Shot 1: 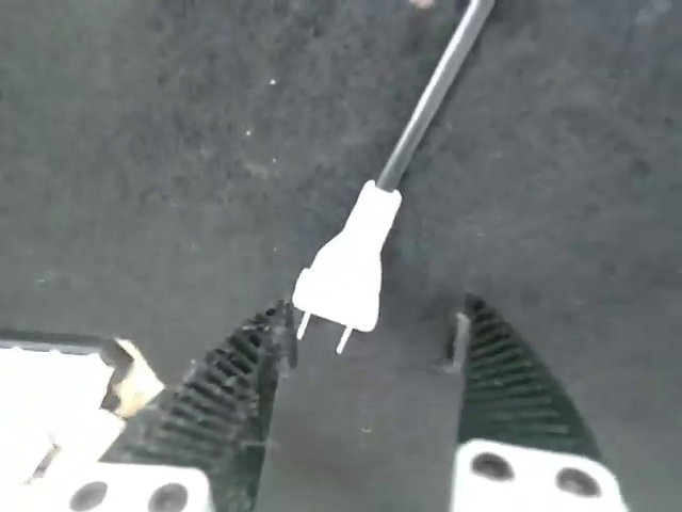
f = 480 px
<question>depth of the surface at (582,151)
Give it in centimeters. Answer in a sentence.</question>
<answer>Along the camera's viewing axis, the surface at (582,151) is 11.2 cm out.</answer>
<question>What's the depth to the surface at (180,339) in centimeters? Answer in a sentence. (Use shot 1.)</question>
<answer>From where the picture was taken, the surface at (180,339) is about 16.3 cm away.</answer>
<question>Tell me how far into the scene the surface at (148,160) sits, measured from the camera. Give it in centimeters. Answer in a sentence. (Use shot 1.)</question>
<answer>The camera sees the surface at (148,160) at a depth of 12.8 cm.</answer>
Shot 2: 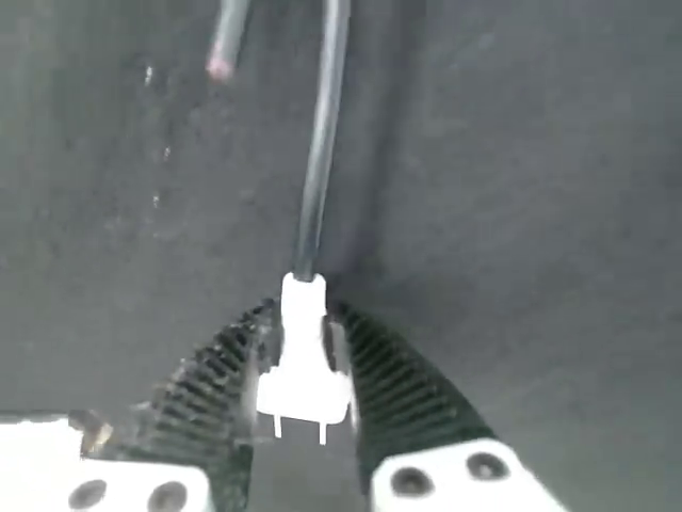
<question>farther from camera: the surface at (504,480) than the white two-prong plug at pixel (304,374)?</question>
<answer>no</answer>
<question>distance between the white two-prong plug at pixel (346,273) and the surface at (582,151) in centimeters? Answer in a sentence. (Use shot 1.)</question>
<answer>The white two-prong plug at pixel (346,273) and the surface at (582,151) sit about 6.2 cm from each other.</answer>
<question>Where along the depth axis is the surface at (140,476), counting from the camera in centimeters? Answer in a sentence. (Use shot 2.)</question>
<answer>The distance between the camera and the surface at (140,476) comes out to 7.6 cm.</answer>
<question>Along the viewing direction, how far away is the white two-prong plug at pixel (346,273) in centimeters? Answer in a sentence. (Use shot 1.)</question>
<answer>From where the picture was taken, the white two-prong plug at pixel (346,273) is about 12.2 cm away.</answer>
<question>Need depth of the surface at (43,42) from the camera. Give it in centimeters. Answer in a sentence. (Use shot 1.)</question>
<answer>The range from the camera to the surface at (43,42) is 11.5 cm.</answer>
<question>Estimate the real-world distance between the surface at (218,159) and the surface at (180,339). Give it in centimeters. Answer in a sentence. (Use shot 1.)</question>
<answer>The 3D distance between the surface at (218,159) and the surface at (180,339) comes to 6.9 cm.</answer>
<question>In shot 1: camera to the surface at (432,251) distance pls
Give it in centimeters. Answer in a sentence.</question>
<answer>The picture puts the surface at (432,251) at a depth of 13.2 cm.</answer>
